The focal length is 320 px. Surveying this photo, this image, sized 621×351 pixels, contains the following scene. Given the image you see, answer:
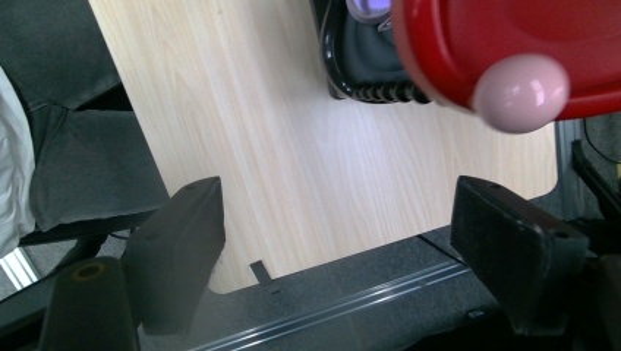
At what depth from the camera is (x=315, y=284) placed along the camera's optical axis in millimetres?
1264

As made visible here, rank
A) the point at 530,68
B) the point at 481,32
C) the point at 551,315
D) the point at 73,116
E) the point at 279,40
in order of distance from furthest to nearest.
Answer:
the point at 73,116, the point at 279,40, the point at 481,32, the point at 530,68, the point at 551,315

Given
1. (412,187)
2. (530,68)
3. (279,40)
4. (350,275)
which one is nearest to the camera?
(530,68)

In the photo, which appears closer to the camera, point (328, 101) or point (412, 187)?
point (328, 101)

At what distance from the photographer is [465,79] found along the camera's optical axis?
144 mm

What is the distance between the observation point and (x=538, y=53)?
140mm

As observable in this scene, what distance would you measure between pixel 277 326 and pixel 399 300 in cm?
51.5

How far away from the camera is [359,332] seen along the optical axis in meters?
1.343

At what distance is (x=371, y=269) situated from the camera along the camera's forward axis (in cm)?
127.5

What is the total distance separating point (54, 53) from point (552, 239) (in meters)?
0.631

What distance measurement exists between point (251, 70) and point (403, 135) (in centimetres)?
23.8

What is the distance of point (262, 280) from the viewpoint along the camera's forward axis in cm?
51.3

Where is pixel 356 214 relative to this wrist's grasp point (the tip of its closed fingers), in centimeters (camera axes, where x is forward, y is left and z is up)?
(38.8, -6.5, -5.2)

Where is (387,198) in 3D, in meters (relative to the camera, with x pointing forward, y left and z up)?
(0.498, -0.122, -0.035)

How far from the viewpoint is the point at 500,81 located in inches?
4.77

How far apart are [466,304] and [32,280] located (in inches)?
66.86

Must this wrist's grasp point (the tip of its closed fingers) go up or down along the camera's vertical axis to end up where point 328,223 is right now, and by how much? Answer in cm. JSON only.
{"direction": "down", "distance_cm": 6.5}

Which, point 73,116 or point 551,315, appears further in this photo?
point 73,116

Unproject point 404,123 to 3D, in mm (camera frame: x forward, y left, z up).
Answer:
(469, -141, 78)

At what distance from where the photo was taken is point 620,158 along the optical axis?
1.260 metres

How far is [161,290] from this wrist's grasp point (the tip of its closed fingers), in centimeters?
6.3

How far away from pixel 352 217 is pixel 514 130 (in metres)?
0.385

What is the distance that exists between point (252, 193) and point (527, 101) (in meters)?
0.396

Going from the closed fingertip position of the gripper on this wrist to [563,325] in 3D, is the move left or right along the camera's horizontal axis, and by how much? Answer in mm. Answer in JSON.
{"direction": "right", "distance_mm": 46}

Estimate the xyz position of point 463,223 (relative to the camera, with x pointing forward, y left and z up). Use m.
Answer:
(0.093, -0.045, -0.014)

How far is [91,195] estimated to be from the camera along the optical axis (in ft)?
1.707

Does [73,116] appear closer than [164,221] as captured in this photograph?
No
